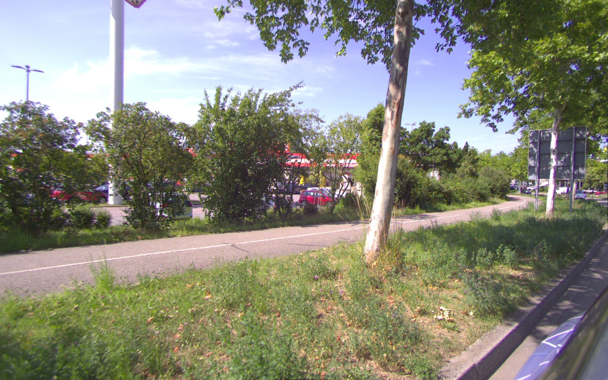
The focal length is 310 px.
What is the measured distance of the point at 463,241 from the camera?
7404 millimetres

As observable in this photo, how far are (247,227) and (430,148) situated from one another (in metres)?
28.3

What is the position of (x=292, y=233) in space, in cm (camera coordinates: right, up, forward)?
(-24, -137, 943)

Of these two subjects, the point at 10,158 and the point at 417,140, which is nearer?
the point at 10,158

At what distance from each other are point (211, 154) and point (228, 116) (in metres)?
1.50

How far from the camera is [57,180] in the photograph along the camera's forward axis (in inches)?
339

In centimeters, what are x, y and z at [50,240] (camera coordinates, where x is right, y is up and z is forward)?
(-573, -120, 721)

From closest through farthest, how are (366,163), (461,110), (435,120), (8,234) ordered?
(8,234) → (461,110) → (366,163) → (435,120)

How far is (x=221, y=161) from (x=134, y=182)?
3.09m

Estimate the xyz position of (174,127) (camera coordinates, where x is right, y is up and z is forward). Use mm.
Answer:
(-4077, 1845, 10175)

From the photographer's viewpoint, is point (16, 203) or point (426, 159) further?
point (426, 159)

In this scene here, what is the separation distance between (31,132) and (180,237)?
4.20 metres

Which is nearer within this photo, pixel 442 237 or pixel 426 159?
pixel 442 237

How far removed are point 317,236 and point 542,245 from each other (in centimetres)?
508

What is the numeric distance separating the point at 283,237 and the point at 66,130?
6.81m

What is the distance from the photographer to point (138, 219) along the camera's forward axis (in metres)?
9.31

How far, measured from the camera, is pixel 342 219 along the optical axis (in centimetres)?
1349

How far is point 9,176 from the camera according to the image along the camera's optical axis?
7735 mm

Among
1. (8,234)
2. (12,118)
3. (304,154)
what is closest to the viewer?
(8,234)

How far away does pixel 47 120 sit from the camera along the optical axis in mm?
8702

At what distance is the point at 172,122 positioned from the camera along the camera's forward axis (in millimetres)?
10073

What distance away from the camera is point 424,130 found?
35.5 meters

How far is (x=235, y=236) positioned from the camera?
346 inches
